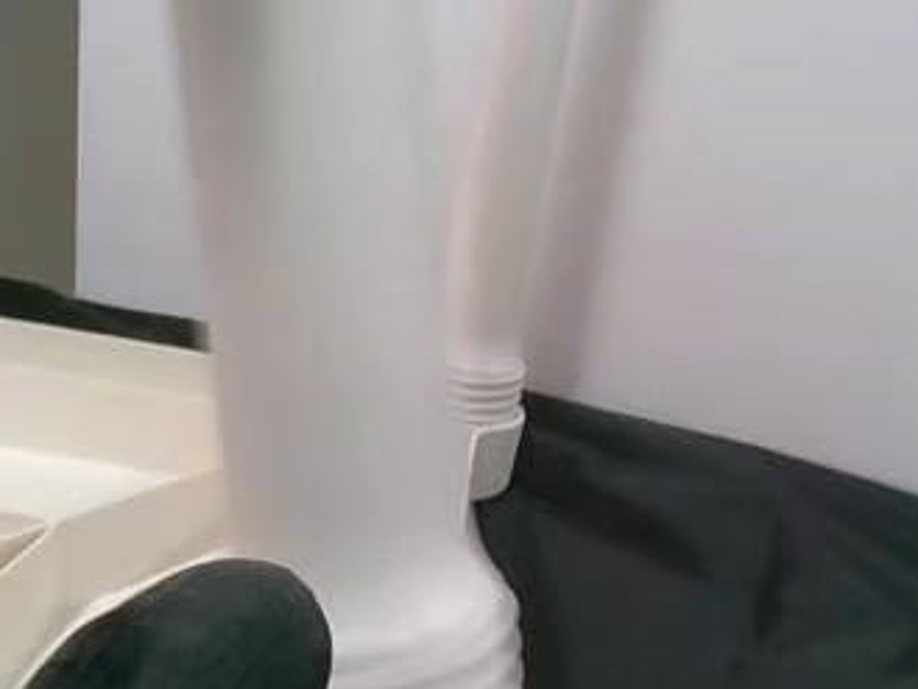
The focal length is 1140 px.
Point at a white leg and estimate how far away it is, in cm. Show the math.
Position in the image: (498, 218)
Opposite edges: (469, 149), (549, 161)
Apparent size = √((549 − 469)² + (161 − 149)²) = 81 px
Actual size ≈ 3.6 cm
Depth = focal length × actual size ÷ apparent size = 1140 × 3.6 ÷ 81 = 50.7 cm
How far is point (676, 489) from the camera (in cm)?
50.1
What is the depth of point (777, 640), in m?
0.398
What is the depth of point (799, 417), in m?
0.499
